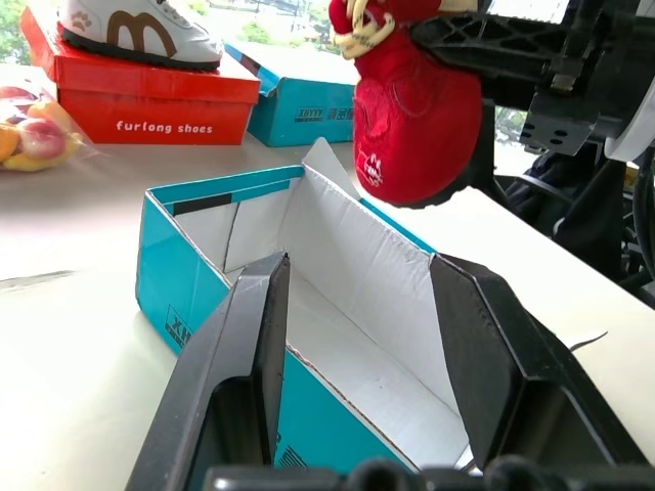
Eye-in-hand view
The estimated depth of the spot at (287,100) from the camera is 18.8 in.
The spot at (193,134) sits 17.1 in from the camera.
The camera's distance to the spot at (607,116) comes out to 5.9 in.
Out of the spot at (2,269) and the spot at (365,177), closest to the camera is the spot at (365,177).
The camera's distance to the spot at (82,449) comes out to 7.4 in.
